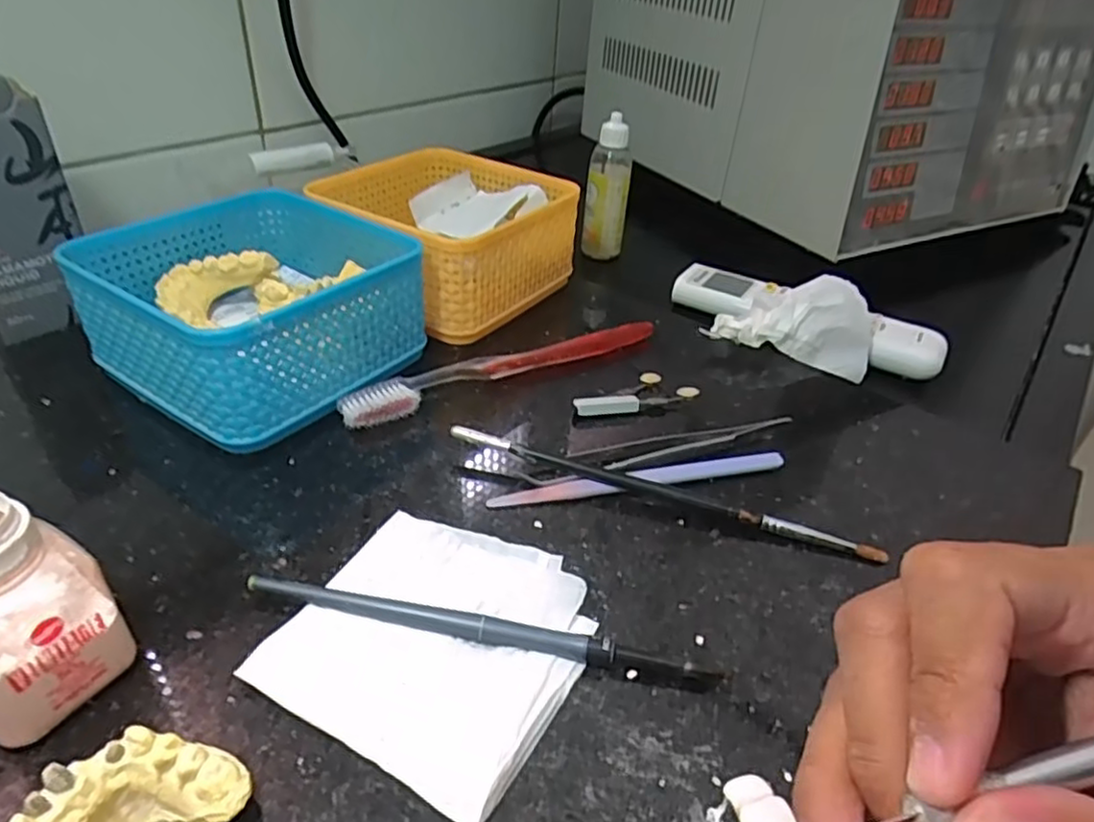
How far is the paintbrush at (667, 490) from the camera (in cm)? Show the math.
Edges: (449, 429), (887, 559)
Real span across the view ~ 19.7 cm
Span in pixels = sqrt((887 - 449)**2 + (559 - 429)**2) = 457 px
Focal length ~ 680 px
Depth = focal length * real span / span in pixels = 680 * 19.7 / 457 = 29.3 cm
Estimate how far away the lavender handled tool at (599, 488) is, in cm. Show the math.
Edges: (485, 502), (784, 458)
Real span across the view ~ 13.5 cm
Span in pixels = sqrt((784 - 485)**2 + (502 - 458)**2) = 302 px
Depth = focal length * real span / span in pixels = 680 * 13.5 / 302 = 30.4 cm
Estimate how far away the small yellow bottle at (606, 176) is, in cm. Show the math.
Edges: (617, 110), (598, 260)
Real span across the view ~ 11.9 cm
Span in pixels = sqrt((617 - 598)**2 + (260 - 110)**2) = 151 px
Depth = focal length * real span / span in pixels = 680 * 11.9 / 151 = 53.6 cm
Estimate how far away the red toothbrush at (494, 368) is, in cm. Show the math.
Edges: (341, 417), (647, 321)
Real span across the view ~ 17.3 cm
Span in pixels = sqrt((647 - 341)**2 + (417 - 321)**2) = 321 px
Depth = focal length * real span / span in pixels = 680 * 17.3 / 321 = 36.6 cm
